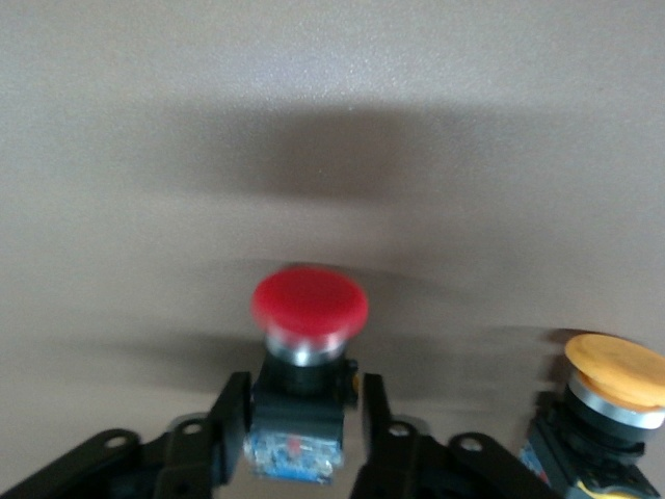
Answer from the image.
Q: depth of the surface at (578, 19)
Use a full sentence.
A: The range from the camera to the surface at (578, 19) is 128 millimeters.
Q: At what distance from the camera does the button at (308, 359) appear? Use a full sentence.
A: The camera is separated from the button at (308, 359) by 132 millimeters.
Q: Work out whether the surface at (504, 458) or the surface at (629, 35) is the more distant one. Use a full sentence.
A: Comparing the surface at (504, 458) with the surface at (629, 35), the object at greater depth is the surface at (629, 35).
Q: Is the surface at (346, 191) less than 100 millimeters from the camera? Yes or no?
A: no
Q: Less than 62 millimeters from the camera: is that where the surface at (352, 21) is? Yes or no?
A: no
Q: Report the depth value at the surface at (322, 325). Use a full sentence.
A: The surface at (322, 325) is at a depth of 128 millimeters.
